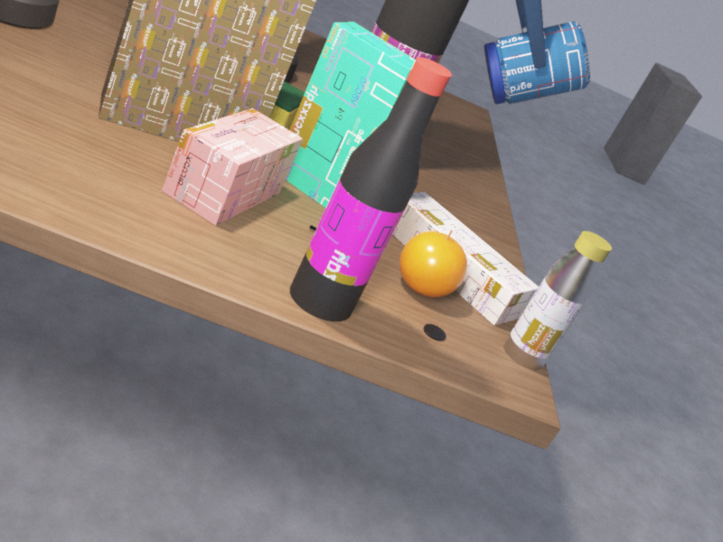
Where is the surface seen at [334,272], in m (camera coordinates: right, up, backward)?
(-0.022, -0.001, -0.750)

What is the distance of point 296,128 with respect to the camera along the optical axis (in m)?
0.95

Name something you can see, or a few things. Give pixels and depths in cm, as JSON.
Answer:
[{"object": "box", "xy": [484, 266], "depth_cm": 90.0}]

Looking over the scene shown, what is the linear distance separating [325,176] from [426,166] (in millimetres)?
269

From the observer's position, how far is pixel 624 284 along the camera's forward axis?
2934 millimetres

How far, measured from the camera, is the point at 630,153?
3.94m

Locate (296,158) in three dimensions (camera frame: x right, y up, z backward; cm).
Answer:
(-6.9, 12.0, -95.6)

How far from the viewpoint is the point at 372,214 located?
722 mm

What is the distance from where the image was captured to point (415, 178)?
72.3 cm

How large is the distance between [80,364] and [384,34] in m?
0.87

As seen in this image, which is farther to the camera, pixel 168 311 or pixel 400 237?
pixel 168 311

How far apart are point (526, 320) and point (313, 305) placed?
20.9cm

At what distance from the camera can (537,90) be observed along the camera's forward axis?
3.798ft

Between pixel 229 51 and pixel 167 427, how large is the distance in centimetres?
82.5

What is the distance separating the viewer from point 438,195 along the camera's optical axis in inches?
43.95

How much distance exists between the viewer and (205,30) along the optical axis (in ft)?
2.88

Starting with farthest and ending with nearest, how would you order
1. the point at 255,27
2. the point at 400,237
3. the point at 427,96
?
1. the point at 400,237
2. the point at 255,27
3. the point at 427,96

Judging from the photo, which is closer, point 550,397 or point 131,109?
point 550,397
